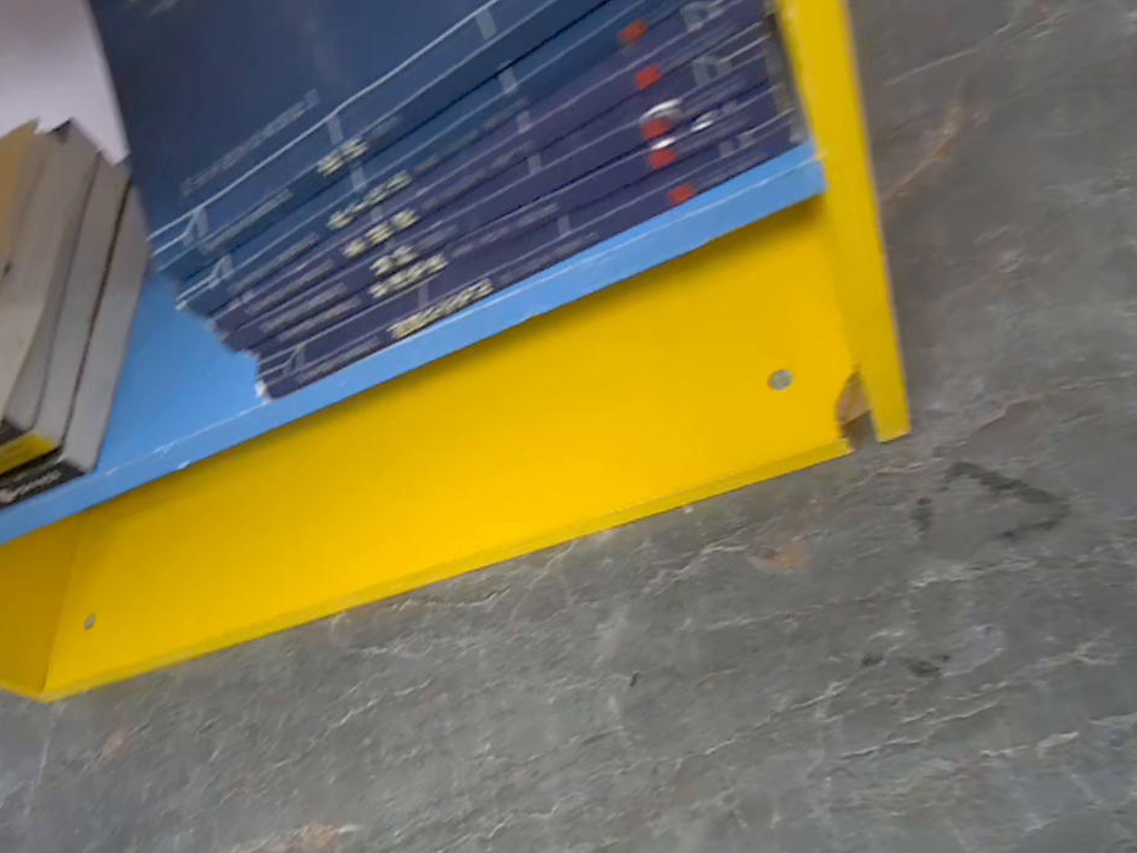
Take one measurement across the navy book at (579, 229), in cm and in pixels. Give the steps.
Real span ≈ 18.1 cm
Endpoints: (260, 382), (797, 126)
Span in pixels = √((797 - 260)² + (382 - 126)²) = 595 px
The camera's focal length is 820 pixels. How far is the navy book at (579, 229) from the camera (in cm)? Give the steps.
Depth = focal length × real span / span in pixels = 820 × 18.1 / 595 = 24.9 cm
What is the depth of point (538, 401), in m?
0.412
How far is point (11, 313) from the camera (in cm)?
29.9
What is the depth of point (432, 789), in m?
0.363
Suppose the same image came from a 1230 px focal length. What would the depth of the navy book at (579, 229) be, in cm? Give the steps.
Depth = focal length × real span / span in pixels = 1230 × 18.1 / 595 = 37.4 cm
